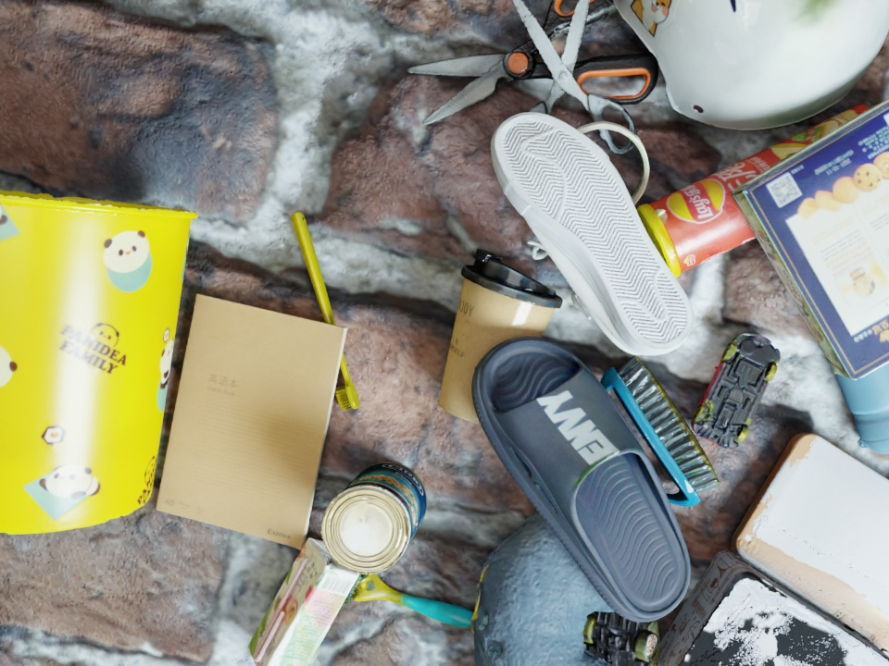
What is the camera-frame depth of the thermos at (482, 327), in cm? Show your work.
Opposite edges: (525, 274), (440, 406)
True size parallel to the image plane: about 14.0 cm
Size in the image = sqrt((525 - 440)^2 + (406 - 274)^2) = 157 px
Focal length: about 850 px
Distance = focal length * true size / size in the image = 850 * 14.0 / 157 = 75.8 cm
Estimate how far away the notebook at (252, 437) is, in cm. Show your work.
Opposite edges: (271, 312), (228, 529)
True size parallel to the image plane: about 20.7 cm
Size in the image = sqrt((271 - 228)^2 + (529 - 312)^2) = 221 px
Distance = focal length * true size / size in the image = 850 * 20.7 / 221 = 79.6 cm
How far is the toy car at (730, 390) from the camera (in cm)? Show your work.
Opposite edges: (761, 334), (712, 441)
True size parallel to the image plane: about 10.6 cm
Size in the image = sqrt((761 - 712)^2 + (441 - 334)^2) = 118 px
Distance = focal length * true size / size in the image = 850 * 10.6 / 118 = 76.4 cm
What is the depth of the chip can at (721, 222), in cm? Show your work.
Opposite edges: (638, 213), (868, 107)
True size parallel to the image plane: about 22.1 cm
Size in the image = sqrt((868 - 638)^2 + (213 - 107)^2) = 253 px
Distance = focal length * true size / size in the image = 850 * 22.1 / 253 = 74.2 cm
